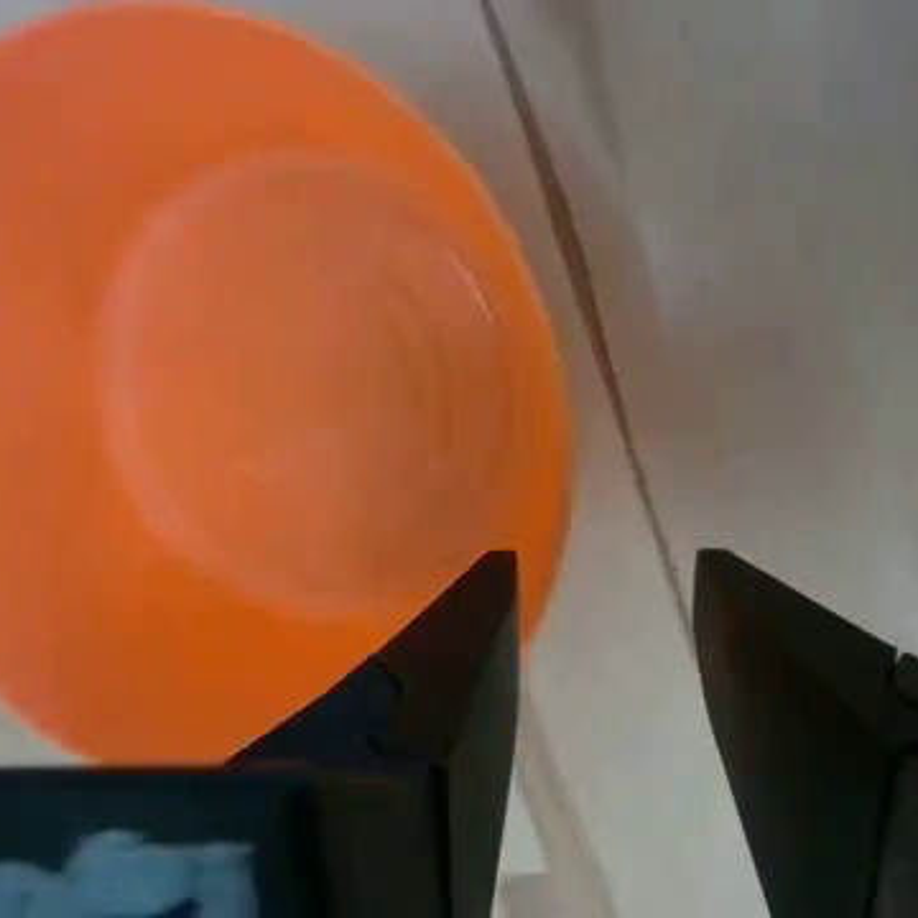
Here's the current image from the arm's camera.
Tell me the horizontal and vertical moves to align the end effector with the orange bowl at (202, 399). Answer: Left 79 millimetres and up 8 millimetres
how far ahead of the gripper tips is the orange bowl along its axis Answer: About 63 millimetres
